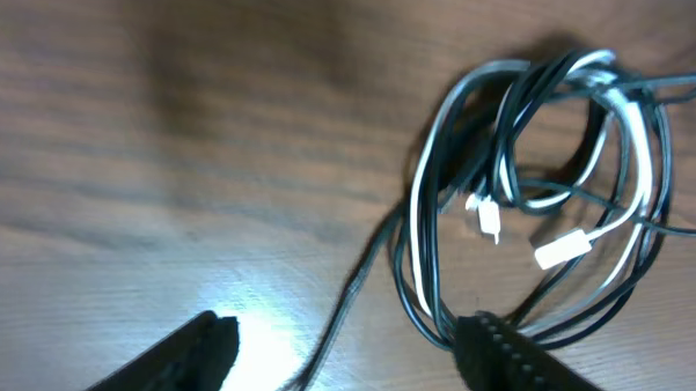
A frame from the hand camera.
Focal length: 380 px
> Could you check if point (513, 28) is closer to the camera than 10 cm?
No
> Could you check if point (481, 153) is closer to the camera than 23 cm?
Yes
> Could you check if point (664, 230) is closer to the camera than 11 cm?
No
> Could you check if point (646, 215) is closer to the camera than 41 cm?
Yes
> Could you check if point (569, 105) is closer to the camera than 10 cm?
No
